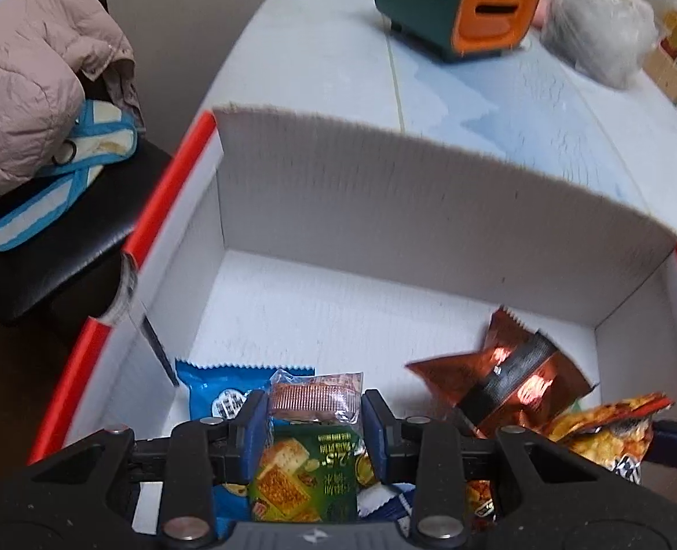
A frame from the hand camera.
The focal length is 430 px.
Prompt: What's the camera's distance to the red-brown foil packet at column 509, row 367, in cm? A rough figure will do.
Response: 19 centimetres.

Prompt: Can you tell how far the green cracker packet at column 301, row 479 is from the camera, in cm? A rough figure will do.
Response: Estimated at 17 centimetres.

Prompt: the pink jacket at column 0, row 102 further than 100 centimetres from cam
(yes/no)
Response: No.

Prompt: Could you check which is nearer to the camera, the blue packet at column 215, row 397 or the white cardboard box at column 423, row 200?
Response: I'd say the blue packet.

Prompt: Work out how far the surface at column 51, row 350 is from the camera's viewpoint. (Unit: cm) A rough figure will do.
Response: Roughly 91 centimetres.

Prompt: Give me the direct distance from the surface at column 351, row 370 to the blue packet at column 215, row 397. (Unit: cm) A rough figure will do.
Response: Best guess: 8 centimetres.

